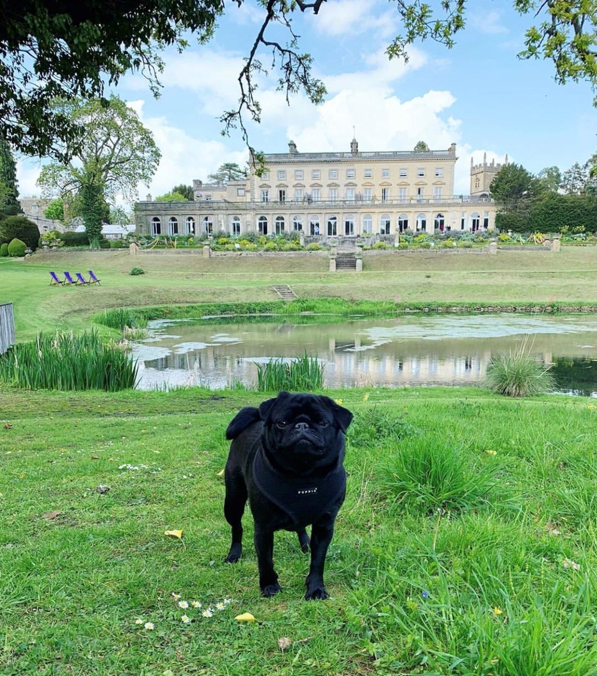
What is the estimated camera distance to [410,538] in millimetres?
2754

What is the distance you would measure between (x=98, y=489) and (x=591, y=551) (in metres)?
3.14

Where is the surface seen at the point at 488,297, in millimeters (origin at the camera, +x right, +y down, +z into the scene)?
(10279, -2178, 29094)

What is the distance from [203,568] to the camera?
9.07 feet

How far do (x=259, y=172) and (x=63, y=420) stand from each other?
4.79 m

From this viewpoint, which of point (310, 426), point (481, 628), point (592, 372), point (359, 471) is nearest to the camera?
point (481, 628)

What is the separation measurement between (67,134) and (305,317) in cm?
1893

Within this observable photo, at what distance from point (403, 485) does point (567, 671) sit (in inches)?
68.4

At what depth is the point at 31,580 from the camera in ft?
8.44

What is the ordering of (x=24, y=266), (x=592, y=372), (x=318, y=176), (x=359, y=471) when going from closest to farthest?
(x=359, y=471)
(x=592, y=372)
(x=24, y=266)
(x=318, y=176)

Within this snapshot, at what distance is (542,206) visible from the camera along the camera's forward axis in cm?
5647

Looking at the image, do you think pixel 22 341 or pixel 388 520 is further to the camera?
pixel 22 341

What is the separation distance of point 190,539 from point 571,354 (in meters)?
15.3

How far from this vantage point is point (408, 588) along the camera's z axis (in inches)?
90.8

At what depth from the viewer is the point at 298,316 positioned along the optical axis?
25719mm

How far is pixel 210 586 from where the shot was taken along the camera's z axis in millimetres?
2605

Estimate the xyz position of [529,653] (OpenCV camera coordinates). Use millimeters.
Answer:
(726, 994, 1693)

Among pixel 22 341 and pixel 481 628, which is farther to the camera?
pixel 22 341

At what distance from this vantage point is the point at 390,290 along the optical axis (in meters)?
30.1

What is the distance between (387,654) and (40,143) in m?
6.93

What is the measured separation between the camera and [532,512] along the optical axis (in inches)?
124

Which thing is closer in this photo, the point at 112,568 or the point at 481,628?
the point at 481,628

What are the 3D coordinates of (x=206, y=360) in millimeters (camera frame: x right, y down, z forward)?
(-2613, 647, 15266)
